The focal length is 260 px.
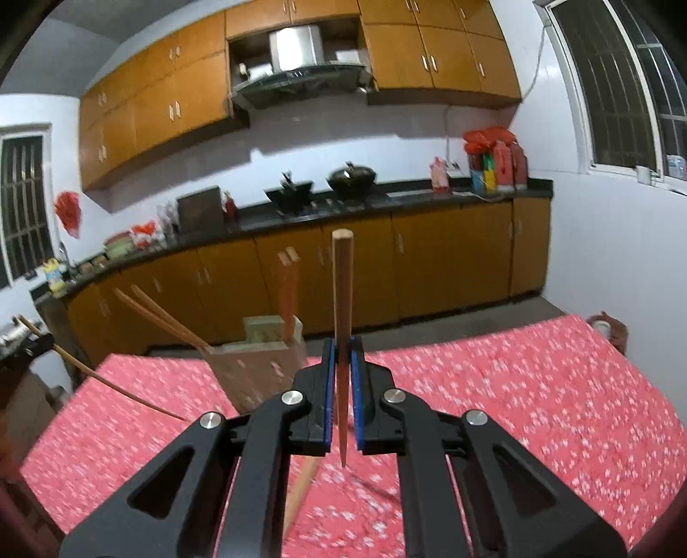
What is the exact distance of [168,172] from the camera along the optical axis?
1733mm

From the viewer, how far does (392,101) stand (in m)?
1.557

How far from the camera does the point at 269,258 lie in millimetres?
1436

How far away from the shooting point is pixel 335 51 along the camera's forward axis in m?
1.461

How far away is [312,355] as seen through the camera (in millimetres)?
1500

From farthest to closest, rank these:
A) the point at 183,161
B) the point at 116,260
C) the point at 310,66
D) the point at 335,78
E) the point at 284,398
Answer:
the point at 183,161, the point at 116,260, the point at 335,78, the point at 310,66, the point at 284,398

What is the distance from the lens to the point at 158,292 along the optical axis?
148.8 centimetres

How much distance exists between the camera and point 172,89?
1182mm

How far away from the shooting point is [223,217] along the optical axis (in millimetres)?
1840

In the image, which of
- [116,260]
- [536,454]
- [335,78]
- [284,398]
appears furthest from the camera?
[116,260]

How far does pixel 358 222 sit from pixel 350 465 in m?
1.237

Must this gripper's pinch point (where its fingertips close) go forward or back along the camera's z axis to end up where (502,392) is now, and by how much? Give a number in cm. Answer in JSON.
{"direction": "forward", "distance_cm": 19.3}

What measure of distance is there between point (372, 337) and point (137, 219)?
7.442 ft

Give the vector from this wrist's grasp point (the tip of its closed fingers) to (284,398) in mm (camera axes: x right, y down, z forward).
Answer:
(-20, 1, -53)

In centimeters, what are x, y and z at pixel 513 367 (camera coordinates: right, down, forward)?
(29.0, 15.1, 36.7)

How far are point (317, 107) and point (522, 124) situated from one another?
5.079 feet

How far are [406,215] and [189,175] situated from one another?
169.9 centimetres

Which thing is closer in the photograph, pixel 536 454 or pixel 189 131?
pixel 536 454

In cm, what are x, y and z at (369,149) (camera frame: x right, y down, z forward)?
(19.1, -93.6, 175.5)

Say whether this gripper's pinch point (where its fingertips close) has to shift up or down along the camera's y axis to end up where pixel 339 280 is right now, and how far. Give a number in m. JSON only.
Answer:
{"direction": "up", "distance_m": 0.036}

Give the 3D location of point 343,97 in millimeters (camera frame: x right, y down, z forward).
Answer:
(1, -1325, 1612)

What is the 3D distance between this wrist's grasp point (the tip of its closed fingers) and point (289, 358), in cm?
19.2

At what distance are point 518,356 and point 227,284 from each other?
58.75 inches

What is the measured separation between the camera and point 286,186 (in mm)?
1452

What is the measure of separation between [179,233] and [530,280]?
2677mm

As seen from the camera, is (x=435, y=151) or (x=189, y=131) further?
(x=435, y=151)
